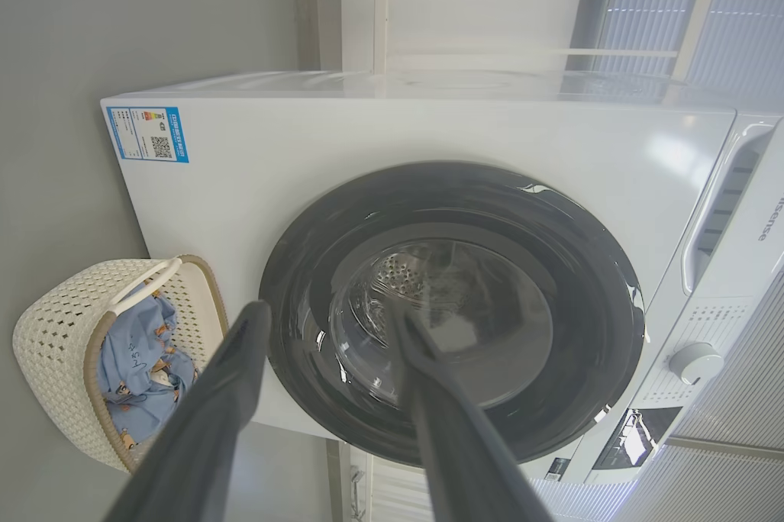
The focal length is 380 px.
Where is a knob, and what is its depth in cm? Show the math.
Position in the image: (695, 362)
Opposite edges: (681, 379), (712, 348)
Size in pixels = √((712 - 681)² + (379 - 348)²) = 44 px
Actual size ≈ 5.2 cm
Distance = focal length × actual size / size in pixels = 380 × 5.2 / 44 = 44.9 cm
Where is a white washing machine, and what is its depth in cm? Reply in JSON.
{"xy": [572, 207], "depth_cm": 36.1}
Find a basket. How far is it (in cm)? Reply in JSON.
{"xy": [64, 324], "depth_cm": 38.6}
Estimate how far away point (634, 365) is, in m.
0.430
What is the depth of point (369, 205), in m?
0.417
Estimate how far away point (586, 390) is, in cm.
45.9
